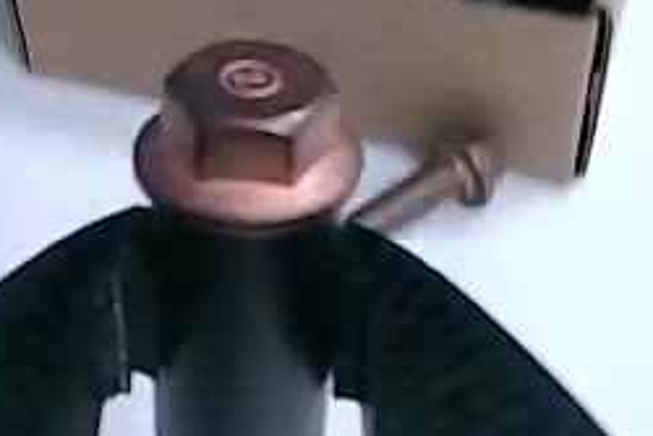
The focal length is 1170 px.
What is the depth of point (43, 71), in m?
0.315
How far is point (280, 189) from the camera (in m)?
0.112
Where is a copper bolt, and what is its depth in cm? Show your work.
Location: (461, 165)
Edge pixels: (367, 202), (497, 162)
Size in the image = sqrt((497 - 367)^2 + (202 - 162)^2) = 136 px
Physical size: about 3.2 cm
Depth = focal length * physical size / size in the image = 1170 * 3.2 / 136 = 27.5 cm
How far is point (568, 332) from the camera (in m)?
0.245
